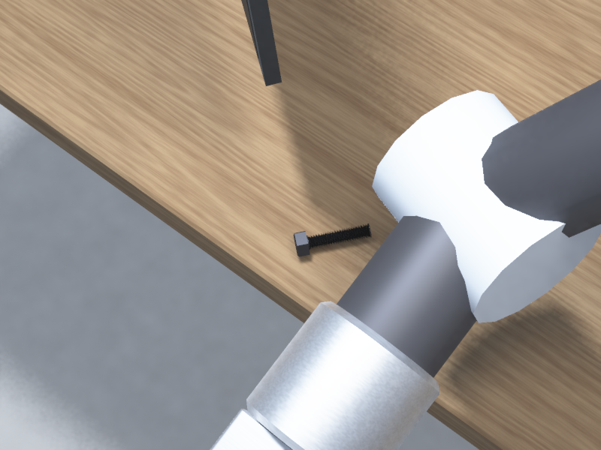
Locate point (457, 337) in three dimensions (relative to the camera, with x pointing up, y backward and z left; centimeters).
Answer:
(-4.5, -54.0, -6.3)

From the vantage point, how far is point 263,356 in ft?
5.18

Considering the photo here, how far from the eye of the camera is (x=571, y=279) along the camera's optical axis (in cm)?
70.2

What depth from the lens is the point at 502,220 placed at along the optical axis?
518 millimetres

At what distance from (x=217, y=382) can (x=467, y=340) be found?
0.90 metres

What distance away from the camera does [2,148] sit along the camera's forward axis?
173.5 centimetres

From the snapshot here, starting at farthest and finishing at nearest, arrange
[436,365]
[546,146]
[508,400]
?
1. [508,400]
2. [436,365]
3. [546,146]

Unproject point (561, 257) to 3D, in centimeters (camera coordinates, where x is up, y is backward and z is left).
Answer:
(-1.3, -54.6, -10.6)

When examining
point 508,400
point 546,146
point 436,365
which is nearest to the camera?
point 546,146

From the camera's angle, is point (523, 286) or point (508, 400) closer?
point (523, 286)

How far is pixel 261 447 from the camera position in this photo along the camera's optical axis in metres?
0.53

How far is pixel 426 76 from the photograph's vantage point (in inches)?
30.10

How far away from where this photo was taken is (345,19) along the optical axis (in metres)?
0.79

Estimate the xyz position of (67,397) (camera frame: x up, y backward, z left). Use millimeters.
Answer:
(-201, -1576, 272)

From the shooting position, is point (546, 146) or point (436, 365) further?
point (436, 365)

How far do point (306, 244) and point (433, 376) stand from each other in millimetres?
183

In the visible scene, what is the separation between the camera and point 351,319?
52.8 cm

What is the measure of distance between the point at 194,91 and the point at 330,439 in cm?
30.9

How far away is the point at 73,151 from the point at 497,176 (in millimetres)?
335

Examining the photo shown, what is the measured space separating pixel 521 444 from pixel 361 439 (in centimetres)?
17.0

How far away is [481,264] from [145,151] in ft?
0.95

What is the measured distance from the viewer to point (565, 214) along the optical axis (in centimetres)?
51.1

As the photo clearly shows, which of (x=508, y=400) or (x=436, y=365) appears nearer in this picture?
(x=436, y=365)
